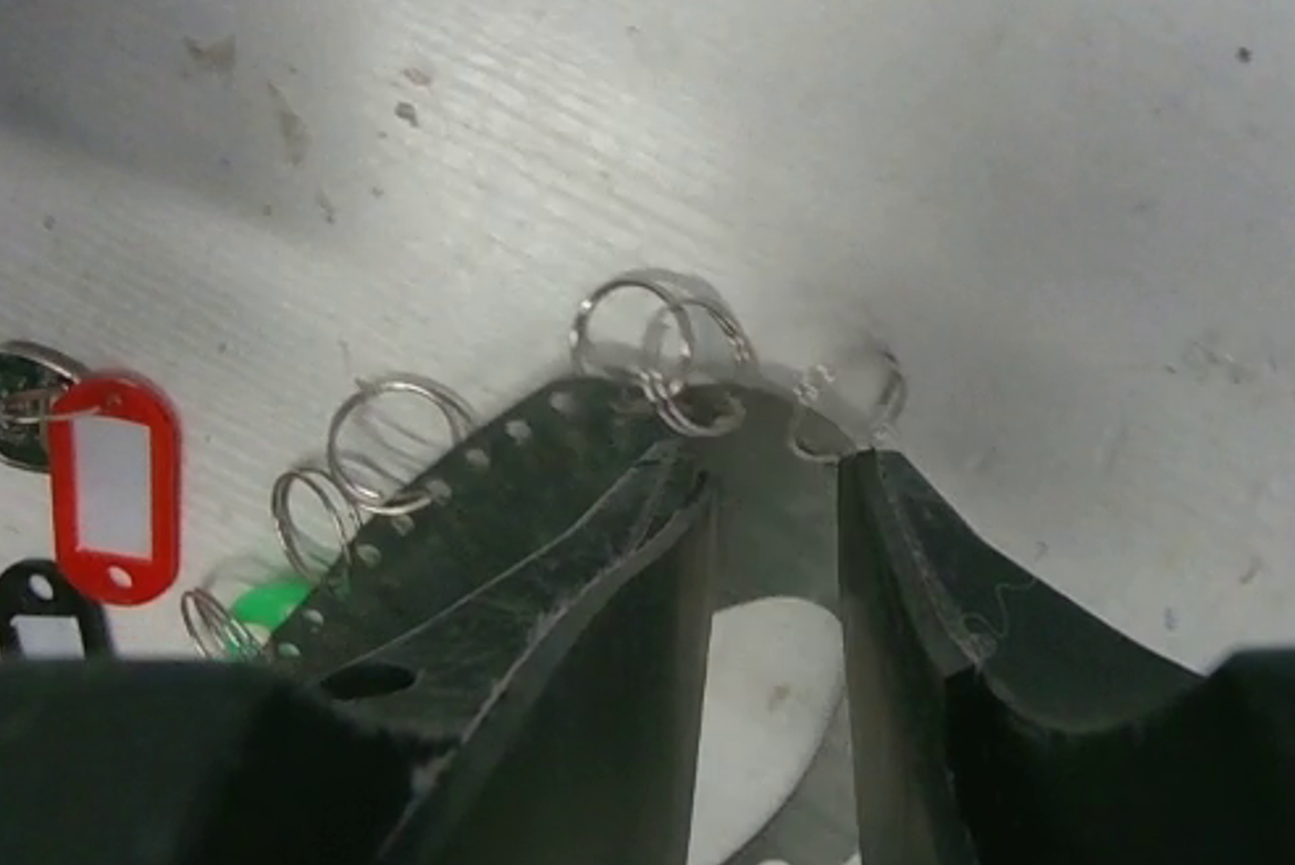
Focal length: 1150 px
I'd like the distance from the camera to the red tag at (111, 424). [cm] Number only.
21
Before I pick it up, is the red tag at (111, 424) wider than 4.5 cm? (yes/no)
No.
